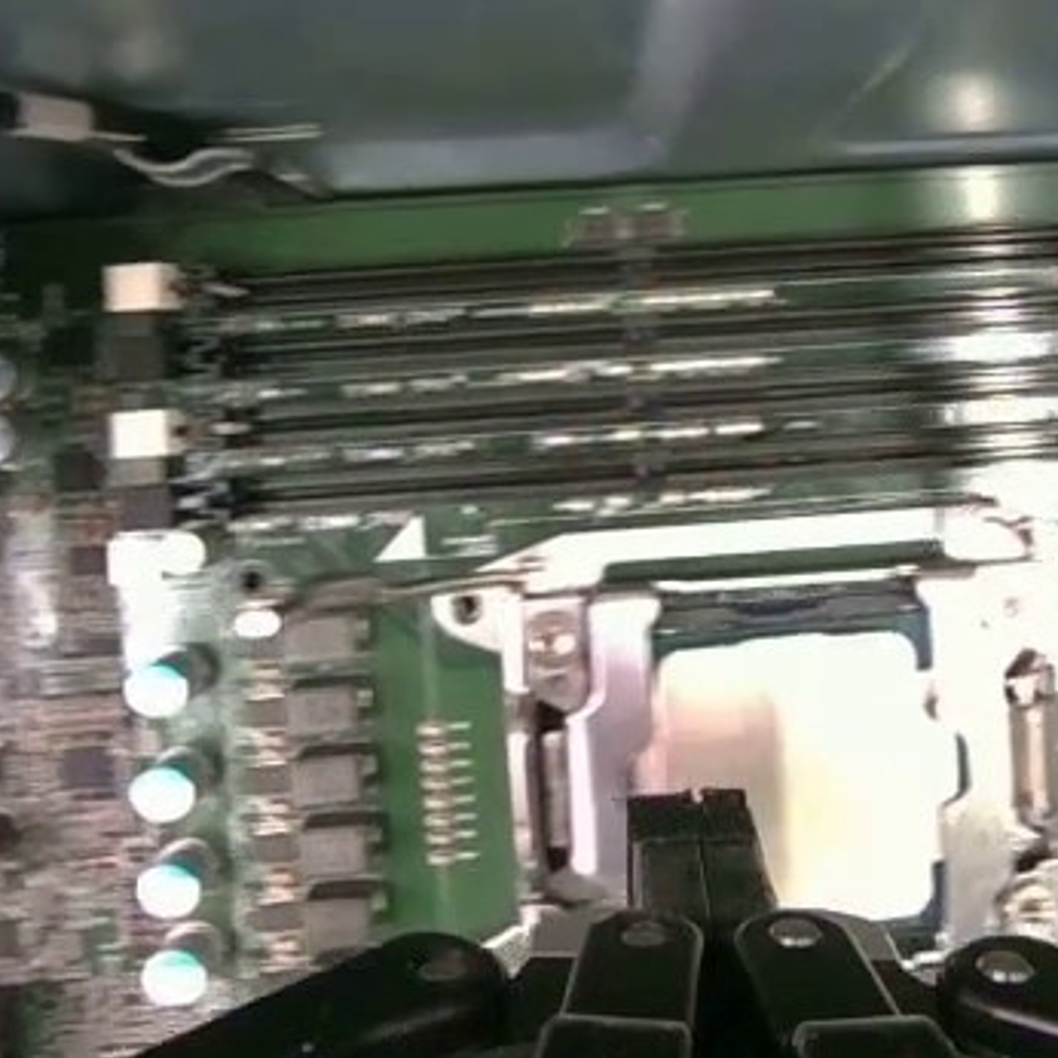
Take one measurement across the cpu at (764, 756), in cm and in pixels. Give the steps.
True size ≈ 4.6 cm
Edges: (651, 738), (956, 787)
Size in the image = √((956 - 651)² + (787 - 738)²) = 309 px
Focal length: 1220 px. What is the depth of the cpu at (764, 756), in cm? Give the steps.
Depth = focal length · true size / size in the image = 1220 · 4.6 / 309 = 18.2 cm
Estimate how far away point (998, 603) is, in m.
0.18
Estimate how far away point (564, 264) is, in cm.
18.5
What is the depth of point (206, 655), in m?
0.18
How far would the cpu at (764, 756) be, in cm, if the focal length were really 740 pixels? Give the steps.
Depth = focal length · true size / size in the image = 740 · 4.6 / 309 = 11.0 cm
